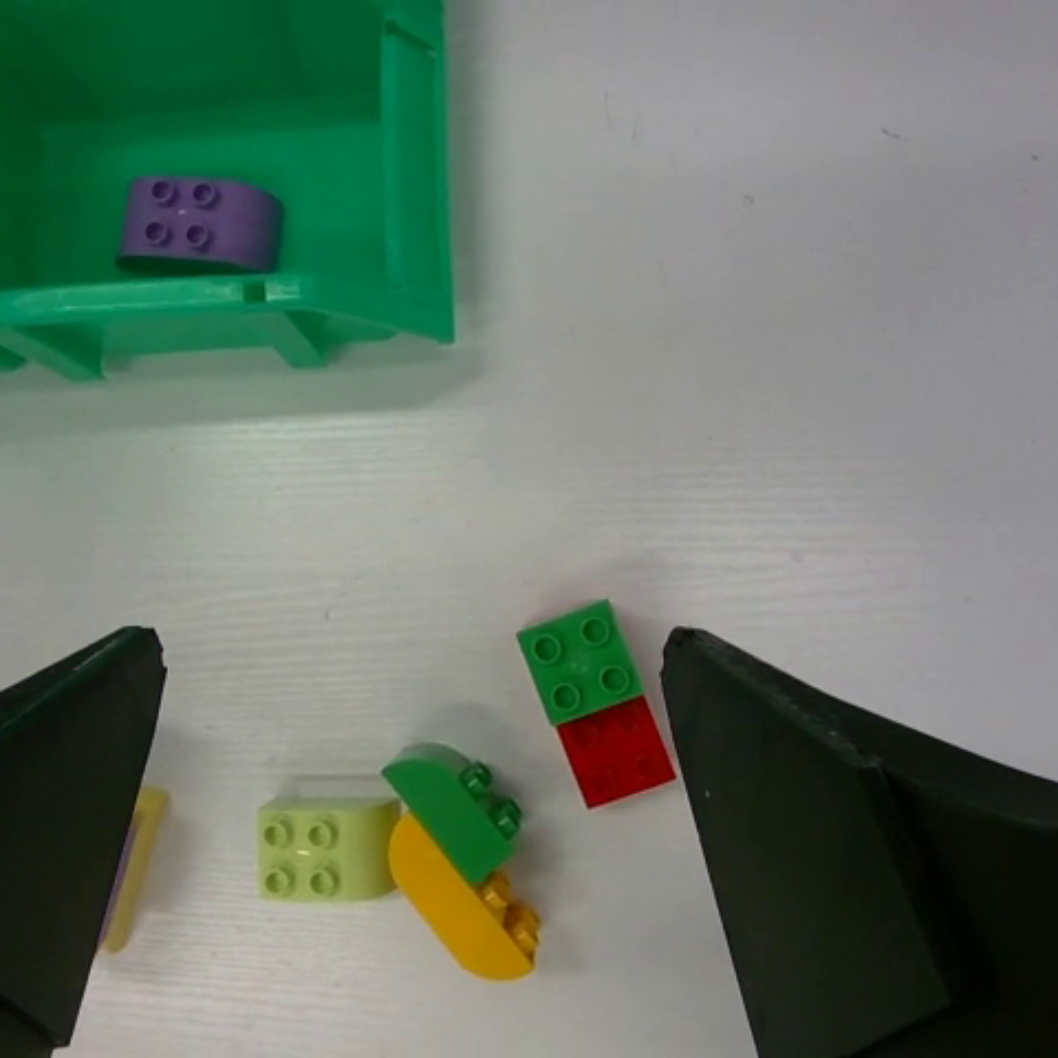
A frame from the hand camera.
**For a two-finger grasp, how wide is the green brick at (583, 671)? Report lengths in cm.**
Maybe 3.0 cm.

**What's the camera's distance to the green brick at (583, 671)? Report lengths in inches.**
Maybe 10.7 in.

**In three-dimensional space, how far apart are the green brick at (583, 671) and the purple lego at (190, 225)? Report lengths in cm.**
My estimate is 21.0 cm.

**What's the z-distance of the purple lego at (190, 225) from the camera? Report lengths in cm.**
That's 31.7 cm.

